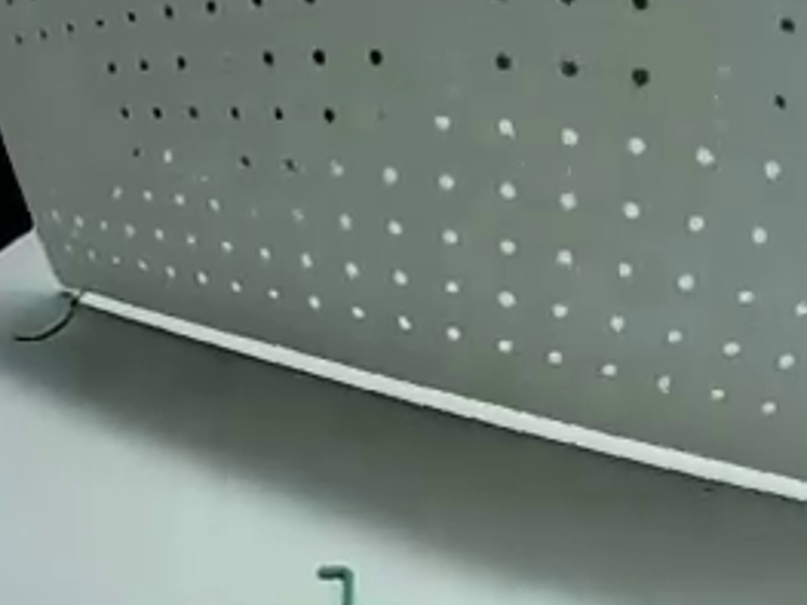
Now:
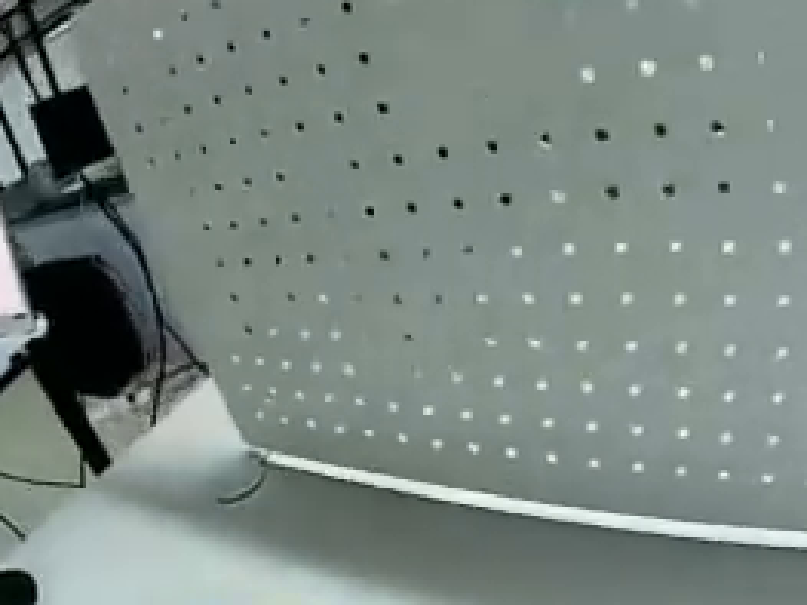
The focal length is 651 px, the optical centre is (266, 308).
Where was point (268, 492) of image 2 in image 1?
[72, 333]
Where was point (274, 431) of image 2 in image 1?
[89, 269]
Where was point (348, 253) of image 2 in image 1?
[157, 62]
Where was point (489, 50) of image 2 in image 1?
out of view
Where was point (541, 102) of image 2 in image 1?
out of view
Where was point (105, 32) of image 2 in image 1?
out of view
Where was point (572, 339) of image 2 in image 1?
[393, 171]
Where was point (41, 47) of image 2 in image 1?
out of view
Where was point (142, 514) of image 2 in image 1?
out of view
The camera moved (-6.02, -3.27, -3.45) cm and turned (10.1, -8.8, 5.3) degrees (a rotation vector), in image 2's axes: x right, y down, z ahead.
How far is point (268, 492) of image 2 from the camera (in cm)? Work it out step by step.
Match in image 1: (72, 333)
Lens distortion: small
With the camera's turn undone = (72, 333) rotated by (-10.1, 8.8, -5.3) degrees = (182, 460)
Disparity in x = 182 - 268 = -86 px
Pixels from centre = 182 - 266 = -84 px
Depth = (focal length * move right - pixels from centre * move ahead) / disparity = (651 * (-6.02) - (-84) * (-3.45)) / (-86) = (-3919.02 - 289.8) / (-86) = -4208.82 / (-86) = 48.9 cm
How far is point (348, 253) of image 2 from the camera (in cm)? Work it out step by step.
Match in image 1: (157, 62)
Lens distortion: too large to triangulate
Depth: about 36.1 cm
